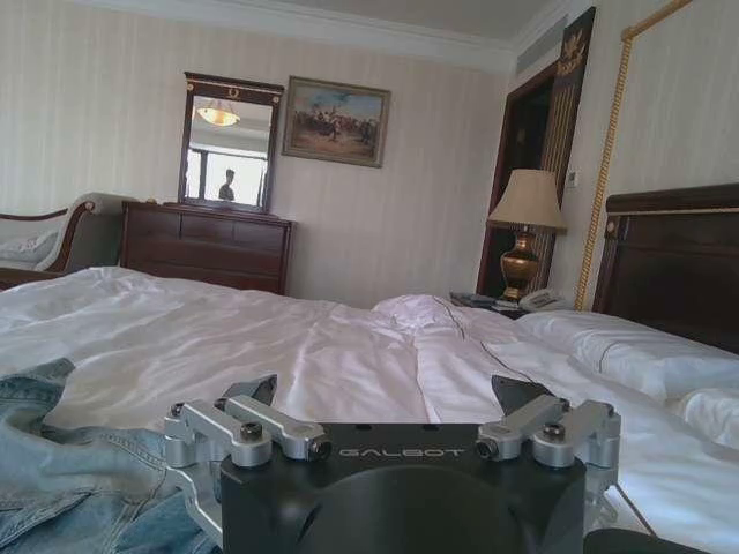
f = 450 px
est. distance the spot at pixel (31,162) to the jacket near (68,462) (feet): 12.6
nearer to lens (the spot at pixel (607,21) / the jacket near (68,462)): jacket near (68,462)
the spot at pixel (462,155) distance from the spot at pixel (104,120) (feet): 9.2
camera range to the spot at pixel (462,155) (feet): 12.0
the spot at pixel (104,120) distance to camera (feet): 11.2
